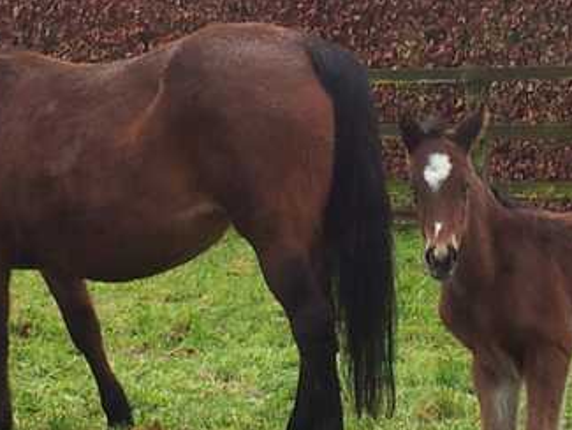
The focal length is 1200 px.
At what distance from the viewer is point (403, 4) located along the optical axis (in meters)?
11.2

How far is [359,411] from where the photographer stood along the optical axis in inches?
200

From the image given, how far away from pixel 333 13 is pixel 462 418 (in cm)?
644

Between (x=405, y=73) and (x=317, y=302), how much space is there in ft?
18.4

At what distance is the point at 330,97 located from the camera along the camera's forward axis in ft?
16.9

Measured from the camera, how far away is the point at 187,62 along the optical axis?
5.27 m

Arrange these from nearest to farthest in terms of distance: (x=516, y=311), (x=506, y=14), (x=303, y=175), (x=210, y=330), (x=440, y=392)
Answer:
(x=516, y=311) → (x=303, y=175) → (x=440, y=392) → (x=210, y=330) → (x=506, y=14)

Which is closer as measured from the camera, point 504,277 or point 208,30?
point 504,277

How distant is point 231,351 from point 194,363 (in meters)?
0.30

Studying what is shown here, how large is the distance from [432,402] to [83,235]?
1.87 metres

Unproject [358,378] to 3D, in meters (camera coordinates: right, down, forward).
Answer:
(0.31, 0.69, 5.10)

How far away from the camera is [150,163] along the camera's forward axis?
5.23 m

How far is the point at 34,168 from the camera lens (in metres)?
5.44

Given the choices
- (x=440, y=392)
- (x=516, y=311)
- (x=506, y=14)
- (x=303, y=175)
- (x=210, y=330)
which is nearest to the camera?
(x=516, y=311)

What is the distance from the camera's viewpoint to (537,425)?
3.80 metres

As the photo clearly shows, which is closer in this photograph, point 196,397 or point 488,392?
point 488,392

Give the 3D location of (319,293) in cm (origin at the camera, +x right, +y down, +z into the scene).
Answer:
(14, 33, 505)

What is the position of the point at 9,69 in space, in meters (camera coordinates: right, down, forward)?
(-1.35, -0.71, 5.83)

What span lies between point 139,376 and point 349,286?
206cm

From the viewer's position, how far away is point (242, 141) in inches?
199

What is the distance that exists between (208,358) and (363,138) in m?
2.41

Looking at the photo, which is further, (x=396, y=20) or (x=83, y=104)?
(x=396, y=20)

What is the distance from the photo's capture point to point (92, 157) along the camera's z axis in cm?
533
